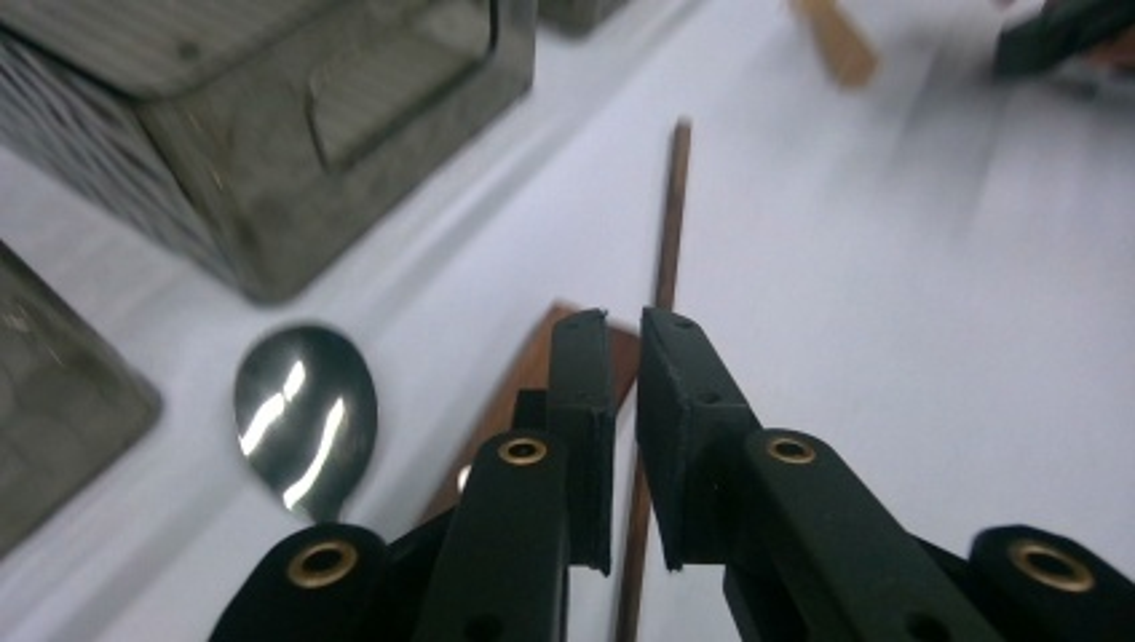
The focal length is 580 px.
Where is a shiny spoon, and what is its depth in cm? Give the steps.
Location: (306, 405)
Opposite edges: (305, 327), (305, 514)
Span in pixels = 514 - 327 = 187 px
Actual span: about 4.9 cm
Depth = focal length * actual span / span in pixels = 580 * 4.9 / 187 = 15.2 cm
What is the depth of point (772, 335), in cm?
19.1
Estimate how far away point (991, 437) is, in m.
0.18
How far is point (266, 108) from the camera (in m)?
0.14
